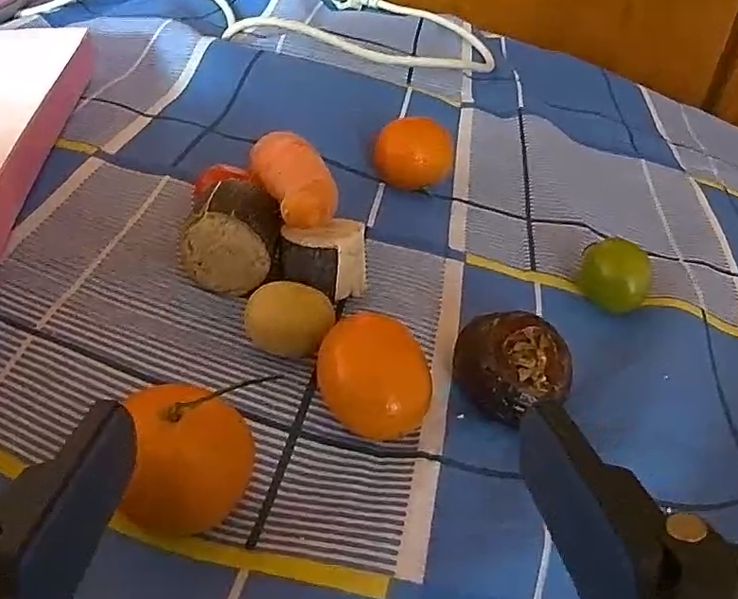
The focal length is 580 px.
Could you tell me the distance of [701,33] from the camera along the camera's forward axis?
0.45 m

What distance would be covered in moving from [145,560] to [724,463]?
0.656 feet

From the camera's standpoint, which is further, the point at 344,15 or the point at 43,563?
the point at 344,15

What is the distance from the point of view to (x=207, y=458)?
131 mm

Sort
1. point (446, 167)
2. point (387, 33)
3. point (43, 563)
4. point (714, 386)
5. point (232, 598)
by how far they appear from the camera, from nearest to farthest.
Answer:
point (43, 563)
point (232, 598)
point (714, 386)
point (446, 167)
point (387, 33)

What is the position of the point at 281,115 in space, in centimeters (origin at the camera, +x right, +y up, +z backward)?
(-4.8, 10.1, -30.7)

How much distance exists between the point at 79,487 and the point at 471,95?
1.184 ft

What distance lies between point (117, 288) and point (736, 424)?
252 millimetres

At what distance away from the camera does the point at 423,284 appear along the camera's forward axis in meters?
0.24

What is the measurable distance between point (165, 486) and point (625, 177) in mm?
325

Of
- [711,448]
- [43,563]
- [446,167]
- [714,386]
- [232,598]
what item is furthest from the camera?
[446,167]

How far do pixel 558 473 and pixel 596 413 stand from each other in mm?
119

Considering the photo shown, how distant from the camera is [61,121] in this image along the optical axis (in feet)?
0.82

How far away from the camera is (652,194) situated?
33.4cm

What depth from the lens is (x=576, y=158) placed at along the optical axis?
0.34 m

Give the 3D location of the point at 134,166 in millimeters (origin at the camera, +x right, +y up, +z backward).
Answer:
(-110, 62, -253)

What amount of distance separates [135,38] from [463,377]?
1.023ft

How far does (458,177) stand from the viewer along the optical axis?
0.30 m

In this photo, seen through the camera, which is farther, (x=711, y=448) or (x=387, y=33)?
(x=387, y=33)

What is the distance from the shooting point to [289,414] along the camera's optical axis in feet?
0.58

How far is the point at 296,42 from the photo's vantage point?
0.36 metres

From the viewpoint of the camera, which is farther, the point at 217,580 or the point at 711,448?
the point at 711,448

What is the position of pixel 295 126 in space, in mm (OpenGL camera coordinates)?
(-39, 93, -302)
